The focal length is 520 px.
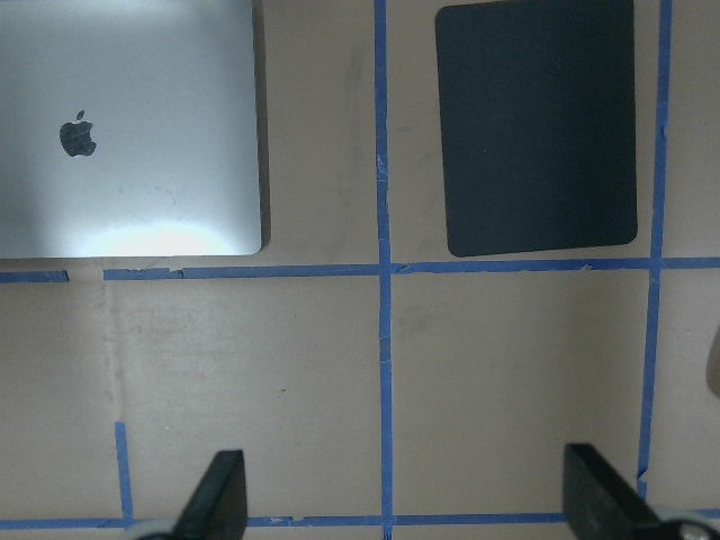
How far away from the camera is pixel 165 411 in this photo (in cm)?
48.1

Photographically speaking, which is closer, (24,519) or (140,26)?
(140,26)

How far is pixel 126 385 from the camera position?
0.48 m

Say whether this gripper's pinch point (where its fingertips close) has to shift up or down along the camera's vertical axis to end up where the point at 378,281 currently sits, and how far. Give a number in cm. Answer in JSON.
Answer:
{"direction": "up", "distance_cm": 4.7}

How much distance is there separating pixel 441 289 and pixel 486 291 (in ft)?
0.13

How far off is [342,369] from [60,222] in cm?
27.8

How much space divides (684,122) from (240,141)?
1.237ft

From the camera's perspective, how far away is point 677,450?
0.48 m

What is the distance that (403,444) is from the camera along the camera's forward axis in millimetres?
483

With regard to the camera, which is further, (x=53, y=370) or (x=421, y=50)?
(x=53, y=370)

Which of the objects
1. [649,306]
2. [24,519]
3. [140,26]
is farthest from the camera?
[24,519]

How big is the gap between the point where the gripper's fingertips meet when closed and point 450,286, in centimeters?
31.3

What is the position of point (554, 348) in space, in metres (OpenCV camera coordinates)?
(0.172, 0.070, 0.470)

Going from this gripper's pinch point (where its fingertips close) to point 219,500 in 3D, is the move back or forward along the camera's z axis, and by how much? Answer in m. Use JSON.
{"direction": "back", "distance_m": 0.038}

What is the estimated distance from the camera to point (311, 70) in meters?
0.44

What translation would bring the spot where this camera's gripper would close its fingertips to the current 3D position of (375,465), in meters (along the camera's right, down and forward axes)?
(0.000, 0.124, 0.326)

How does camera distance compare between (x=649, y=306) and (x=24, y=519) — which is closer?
(x=649, y=306)

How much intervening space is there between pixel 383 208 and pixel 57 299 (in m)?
0.30

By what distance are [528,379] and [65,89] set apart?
47.3 cm

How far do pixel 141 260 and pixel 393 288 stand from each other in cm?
22.4

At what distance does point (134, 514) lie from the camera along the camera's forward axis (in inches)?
19.51

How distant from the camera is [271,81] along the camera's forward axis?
0.44 metres

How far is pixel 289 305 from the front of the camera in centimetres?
46.7

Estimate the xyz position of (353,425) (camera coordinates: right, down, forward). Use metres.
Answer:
(-0.008, 0.143, 0.481)

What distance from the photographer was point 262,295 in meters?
0.47

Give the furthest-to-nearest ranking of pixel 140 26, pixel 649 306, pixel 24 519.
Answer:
1. pixel 24 519
2. pixel 649 306
3. pixel 140 26

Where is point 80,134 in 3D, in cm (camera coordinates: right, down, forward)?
(-23.9, -11.5, 44.3)
